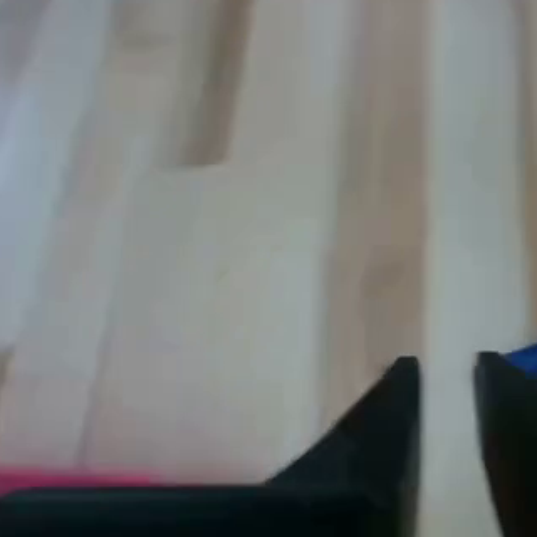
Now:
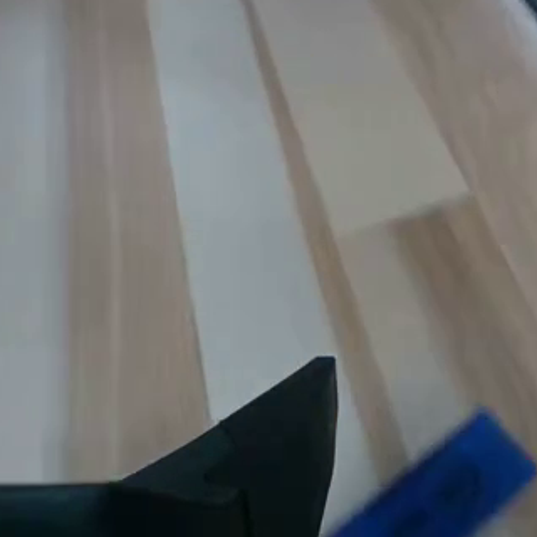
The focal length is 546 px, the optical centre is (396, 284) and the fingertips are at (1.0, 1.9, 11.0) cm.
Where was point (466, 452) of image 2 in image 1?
out of view
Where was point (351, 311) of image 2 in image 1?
out of view
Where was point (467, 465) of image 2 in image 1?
out of view
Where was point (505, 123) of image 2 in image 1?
out of view
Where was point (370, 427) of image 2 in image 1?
[532, 303]
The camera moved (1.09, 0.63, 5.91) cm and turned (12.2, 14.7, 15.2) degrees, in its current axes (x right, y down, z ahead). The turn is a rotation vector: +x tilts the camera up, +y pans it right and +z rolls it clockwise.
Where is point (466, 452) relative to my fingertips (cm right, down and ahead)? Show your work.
Same point in image 1: out of view, so can't triangulate
Estimated depth ≈ 12.3 cm
Right of the camera = (x − centre x) × depth ÷ focal length = (466 − 396) × 12.3 ÷ 546 = 1.6 cm
Down from the camera = (y − centre y) × depth ÷ focal length = (452 − 284) × 12.3 ÷ 546 = 3.8 cm
From the fingertips = (right, down, depth) − fingertips = (1.6, 3.8, 12.3) − (1.0, 1.9, 11.0) = (0.6, 1.9, 1.3) cm
Between the fingers? no
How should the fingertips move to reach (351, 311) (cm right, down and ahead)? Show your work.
Same point in image 1: out of view, so can't triangulate
Estimated depth ≈ 14.8 cm
Right of the camera = (x − centre x) × depth ÷ focal length = (351 − 396) × 14.8 ÷ 546 = -1.2 cm
Down from the camera = (y − centre y) × depth ÷ focal length = (311 − 284) × 14.8 ÷ 546 = 0.7 cm
From the fingertips = (right, down, depth) − fingertips = (-1.2, 0.7, 14.8) − (1.0, 1.9, 11.0) = (-2.2, -1.2, 3.8) cm
Between the fingers? no
